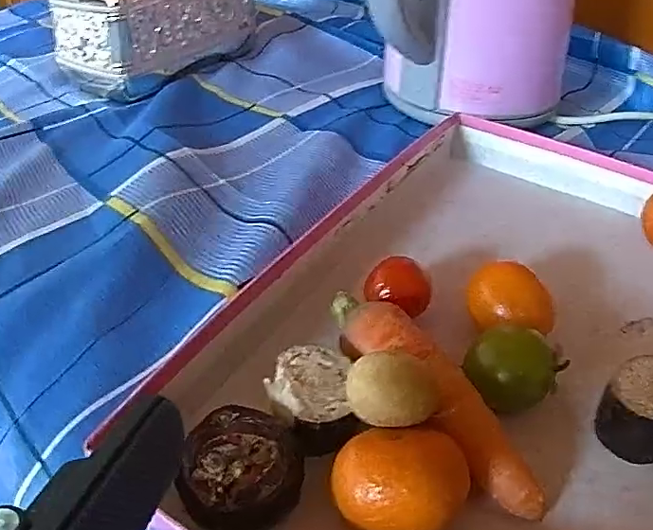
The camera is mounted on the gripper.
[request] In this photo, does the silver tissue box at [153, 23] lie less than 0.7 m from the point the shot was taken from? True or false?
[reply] true
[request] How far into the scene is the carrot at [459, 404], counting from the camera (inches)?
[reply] Estimated at 7.1 in.
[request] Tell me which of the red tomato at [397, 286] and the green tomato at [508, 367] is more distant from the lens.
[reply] The red tomato is the farther one.
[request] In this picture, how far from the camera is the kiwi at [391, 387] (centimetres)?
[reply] 17.0 cm, roughly.
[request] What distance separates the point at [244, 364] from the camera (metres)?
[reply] Roughly 0.226 m.
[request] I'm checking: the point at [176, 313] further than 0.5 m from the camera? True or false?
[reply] false
